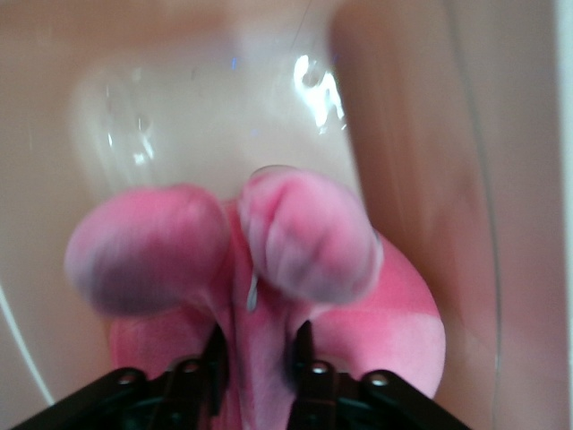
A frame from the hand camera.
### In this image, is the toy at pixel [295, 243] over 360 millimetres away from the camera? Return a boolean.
False

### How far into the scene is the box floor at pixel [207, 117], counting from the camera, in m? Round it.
Approximately 0.23 metres

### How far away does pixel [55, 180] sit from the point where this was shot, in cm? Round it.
Approximately 22 centimetres

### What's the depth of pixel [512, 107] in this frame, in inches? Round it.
Approximately 9 inches

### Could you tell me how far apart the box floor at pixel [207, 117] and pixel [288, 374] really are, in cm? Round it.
Approximately 16 centimetres

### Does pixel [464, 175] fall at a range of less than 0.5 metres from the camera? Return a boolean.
True

